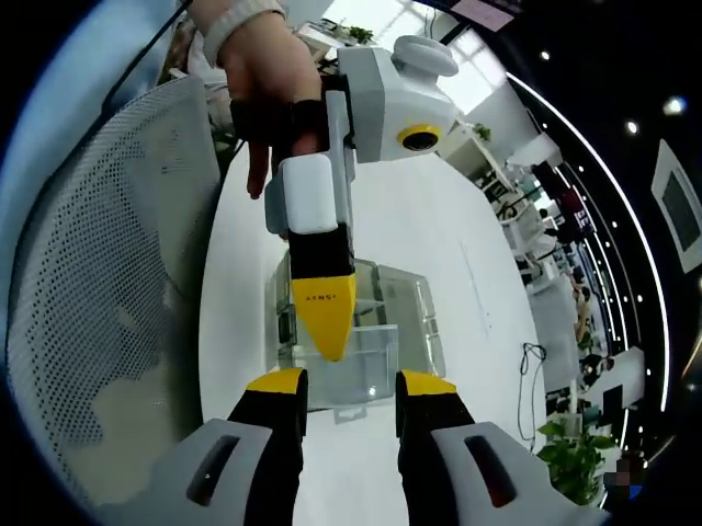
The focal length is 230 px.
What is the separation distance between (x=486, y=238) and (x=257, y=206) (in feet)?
2.580

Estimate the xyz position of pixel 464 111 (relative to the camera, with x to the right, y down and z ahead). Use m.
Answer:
(2.431, -3.386, 3.725)

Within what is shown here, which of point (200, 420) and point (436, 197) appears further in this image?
point (436, 197)

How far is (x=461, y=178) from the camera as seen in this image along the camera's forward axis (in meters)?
0.924

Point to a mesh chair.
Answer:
[110,286]

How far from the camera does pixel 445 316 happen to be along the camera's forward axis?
40.4 centimetres

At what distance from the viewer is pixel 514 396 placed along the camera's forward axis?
463 millimetres

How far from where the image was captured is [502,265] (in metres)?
0.760

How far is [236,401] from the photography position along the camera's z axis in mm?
172

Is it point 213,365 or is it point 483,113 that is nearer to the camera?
point 213,365

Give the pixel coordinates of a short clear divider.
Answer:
[369, 373]

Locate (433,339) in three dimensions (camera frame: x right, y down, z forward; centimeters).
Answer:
(12.1, 10.6, 31.7)

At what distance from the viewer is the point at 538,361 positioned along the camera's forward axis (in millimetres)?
685

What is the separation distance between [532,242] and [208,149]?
89.81 inches

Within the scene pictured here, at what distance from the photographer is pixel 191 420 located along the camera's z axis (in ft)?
0.462

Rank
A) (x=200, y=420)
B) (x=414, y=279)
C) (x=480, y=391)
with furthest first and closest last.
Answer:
(x=480, y=391) → (x=414, y=279) → (x=200, y=420)

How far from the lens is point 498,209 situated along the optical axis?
3378mm

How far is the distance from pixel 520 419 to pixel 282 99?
2.742 feet

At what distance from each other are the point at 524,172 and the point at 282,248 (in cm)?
420.2
